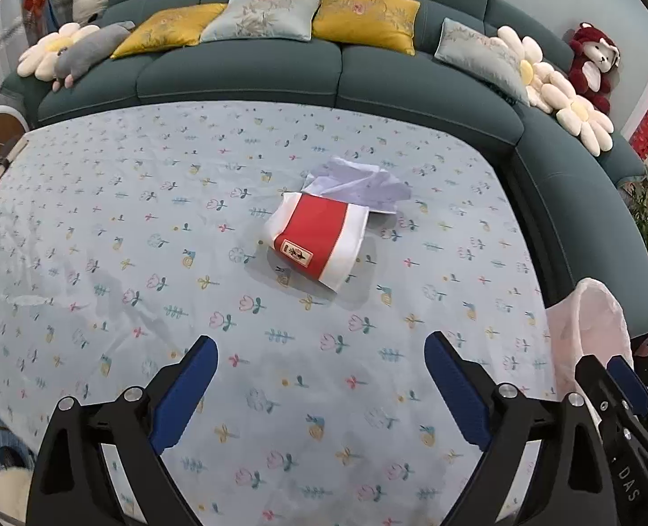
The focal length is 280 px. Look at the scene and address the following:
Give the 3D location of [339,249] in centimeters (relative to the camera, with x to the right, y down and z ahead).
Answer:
(1.3, -1.1, 23.6)

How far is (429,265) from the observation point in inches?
11.10

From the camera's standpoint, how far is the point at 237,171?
12.55 inches

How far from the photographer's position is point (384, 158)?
367 mm

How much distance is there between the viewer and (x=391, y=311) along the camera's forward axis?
25.0cm

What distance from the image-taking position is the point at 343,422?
19.4cm

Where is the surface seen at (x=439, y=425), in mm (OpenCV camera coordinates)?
(103, 144, 198)

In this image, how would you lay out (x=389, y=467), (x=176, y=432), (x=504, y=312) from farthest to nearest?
(x=504, y=312)
(x=389, y=467)
(x=176, y=432)

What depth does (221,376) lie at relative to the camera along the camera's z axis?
0.200 metres

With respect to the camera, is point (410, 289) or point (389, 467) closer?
point (389, 467)

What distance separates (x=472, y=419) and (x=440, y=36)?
140.5 centimetres

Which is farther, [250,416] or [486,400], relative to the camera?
[250,416]

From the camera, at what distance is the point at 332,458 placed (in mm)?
178

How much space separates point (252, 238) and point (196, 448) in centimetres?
20.5

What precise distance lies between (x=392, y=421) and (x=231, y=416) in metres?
0.131

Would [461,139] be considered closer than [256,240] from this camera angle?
No

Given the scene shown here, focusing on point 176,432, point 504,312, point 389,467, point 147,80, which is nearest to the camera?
point 176,432

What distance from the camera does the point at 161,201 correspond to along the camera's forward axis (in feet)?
0.924

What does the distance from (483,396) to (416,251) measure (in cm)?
23.2

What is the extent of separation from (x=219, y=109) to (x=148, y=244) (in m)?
0.285

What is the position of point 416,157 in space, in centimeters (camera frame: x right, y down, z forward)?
(14.1, -16.0, 38.1)

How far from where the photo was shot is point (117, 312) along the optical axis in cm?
20.9

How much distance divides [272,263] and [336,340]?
94 mm
